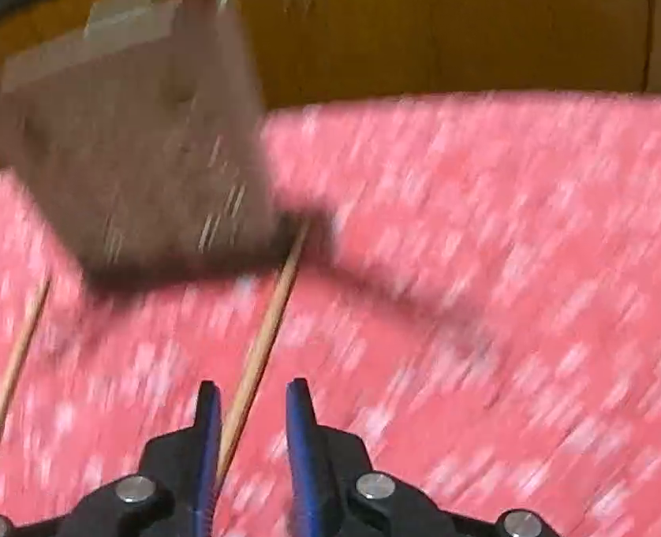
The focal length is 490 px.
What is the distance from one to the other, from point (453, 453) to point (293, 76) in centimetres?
132.7

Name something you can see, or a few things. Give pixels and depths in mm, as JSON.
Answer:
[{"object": "holder", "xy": [144, 151], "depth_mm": 201}]

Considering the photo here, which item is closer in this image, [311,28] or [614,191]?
[614,191]

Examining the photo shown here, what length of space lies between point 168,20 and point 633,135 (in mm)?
344

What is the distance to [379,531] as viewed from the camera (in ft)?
0.246

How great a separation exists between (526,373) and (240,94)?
169 mm

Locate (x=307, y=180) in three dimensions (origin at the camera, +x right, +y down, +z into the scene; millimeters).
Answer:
(-15, -58, 315)

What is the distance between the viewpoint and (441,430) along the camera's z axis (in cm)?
18.2

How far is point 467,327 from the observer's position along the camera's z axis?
217mm

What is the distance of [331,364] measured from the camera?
21.1 centimetres

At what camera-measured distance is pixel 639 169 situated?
289mm

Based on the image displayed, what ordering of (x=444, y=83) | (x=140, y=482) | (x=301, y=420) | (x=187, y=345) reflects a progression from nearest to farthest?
(x=140, y=482) < (x=301, y=420) < (x=187, y=345) < (x=444, y=83)

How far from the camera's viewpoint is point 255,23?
120.8cm

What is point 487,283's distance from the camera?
0.234 metres

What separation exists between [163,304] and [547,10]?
4.821 ft

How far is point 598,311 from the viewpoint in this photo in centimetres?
21.2

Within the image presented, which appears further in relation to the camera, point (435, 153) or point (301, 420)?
point (435, 153)

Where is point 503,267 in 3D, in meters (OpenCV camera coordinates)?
(0.090, -0.001, 0.241)
